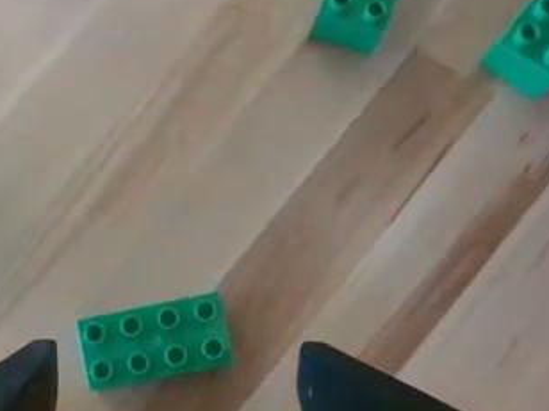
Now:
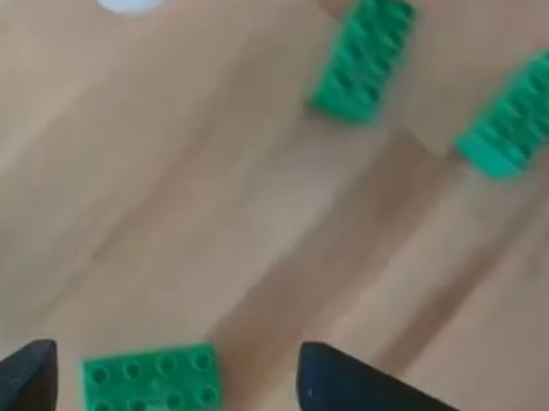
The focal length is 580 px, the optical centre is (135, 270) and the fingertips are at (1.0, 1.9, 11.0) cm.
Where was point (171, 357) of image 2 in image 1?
[173, 309]
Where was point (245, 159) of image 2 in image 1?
[242, 101]
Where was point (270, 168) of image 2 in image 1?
[270, 108]
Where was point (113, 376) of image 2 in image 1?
[109, 332]
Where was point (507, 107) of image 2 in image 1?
[536, 10]
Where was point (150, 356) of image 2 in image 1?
[151, 310]
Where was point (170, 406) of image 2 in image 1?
[172, 361]
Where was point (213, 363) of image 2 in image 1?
[218, 312]
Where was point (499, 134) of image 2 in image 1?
[529, 39]
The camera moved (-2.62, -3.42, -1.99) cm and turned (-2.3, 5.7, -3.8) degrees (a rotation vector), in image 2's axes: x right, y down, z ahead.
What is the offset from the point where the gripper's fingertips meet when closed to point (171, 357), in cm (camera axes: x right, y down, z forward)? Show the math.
Match in image 1: (173, 309)
Lens distortion: small
With the camera's turn undone = (173, 309) rotated by (2.3, -5.7, 3.8) degrees = (113, 286)
Disparity in y = 286 - 357 = -71 px
Pixels from centre = 286 - 270 = 16 px
Depth = (focal length * move down - pixels from centre * move ahead) / disparity = (580 * (-3.42) - 16 * (-1.99)) / (-71) = (-1983.6 - (-31.84)) / (-71) = -1951.76 / (-71) = 27.5 cm
Right of the camera = (x - centre x) * depth / focal length = (171 - 135) * 27.5 / 580 = 1.7 cm
Down from the camera = (y - centre y) * depth / focal length = (357 - 270) * 27.5 / 580 = 4.1 cm
From the fingertips = (right, down, depth) - fingertips = (1.7, 4.1, 27.5) - (1.0, 1.9, 11.0) = (0.7, 2.2, 16.5) cm
Between the fingers? no
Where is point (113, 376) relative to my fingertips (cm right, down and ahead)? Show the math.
Match in image 1: (109, 332)
Lens distortion: small
With the camera's turn undone = (109, 332) rotated by (2.3, -5.7, 3.8) degrees = (48, 305)
Disparity in y = 305 - 376 = -71 px
Pixels from centre = 305 - 270 = 35 px
Depth = (focal length * move down - pixels from centre * move ahead) / disparity = (580 * (-3.42) - 35 * (-1.99)) / (-71) = (-1983.6 - (-69.65)) / (-71) = -1913.95 / (-71) = 27.0 cm
Right of the camera = (x - centre x) * depth / focal length = (113 - 135) * 27.0 / 580 = -1.0 cm
Down from the camera = (y - centre y) * depth / focal length = (376 - 270) * 27.0 / 580 = 4.9 cm
From the fingertips = (right, down, depth) - fingertips = (-1.0, 4.9, 27.0) - (1.0, 1.9, 11.0) = (-2.0, 3.0, 16.0) cm
Between the fingers? no
